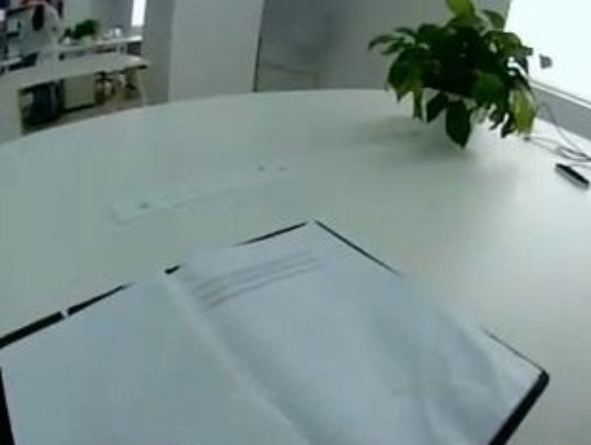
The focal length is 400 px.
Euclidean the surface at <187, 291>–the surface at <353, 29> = 3.0 m.
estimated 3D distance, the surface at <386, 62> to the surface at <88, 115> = 3.2 m.
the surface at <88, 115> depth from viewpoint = 4.0 m.
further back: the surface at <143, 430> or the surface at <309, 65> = The surface at <309, 65>.
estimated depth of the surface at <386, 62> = 2.7 m.
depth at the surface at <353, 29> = 2.9 m.
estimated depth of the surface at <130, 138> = 0.8 m.
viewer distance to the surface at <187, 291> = 0.3 m.
